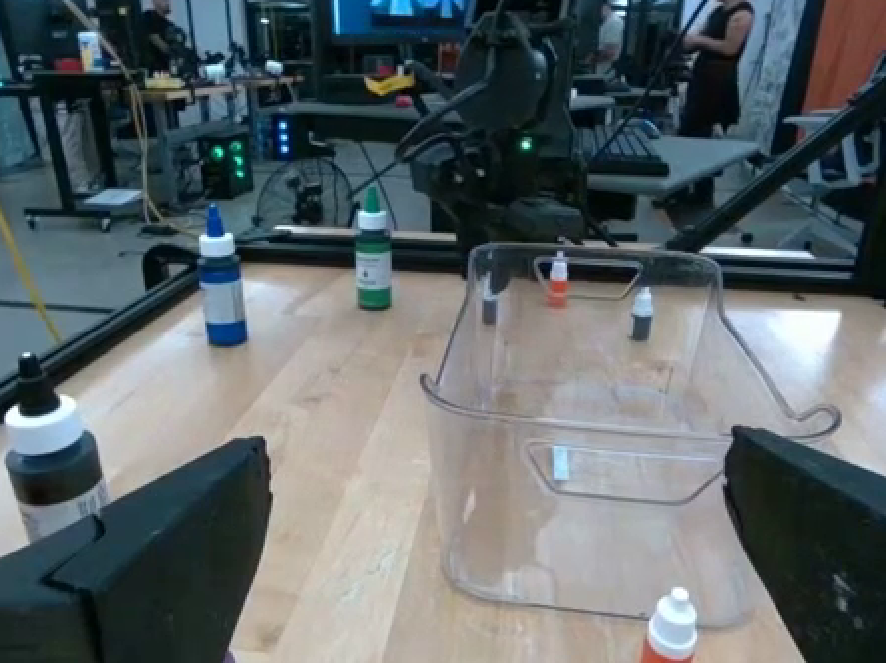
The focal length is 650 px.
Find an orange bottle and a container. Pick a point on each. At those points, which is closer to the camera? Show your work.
Orange bottle: at (673, 624), depth ≈ 23.4 cm
Container: at (584, 490), depth ≈ 26.9 cm
Compare the depths: 23.4 < 26.9
Closer to the camera: orange bottle
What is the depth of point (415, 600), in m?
0.294
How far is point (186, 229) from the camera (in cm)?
363.7
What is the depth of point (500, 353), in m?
0.482
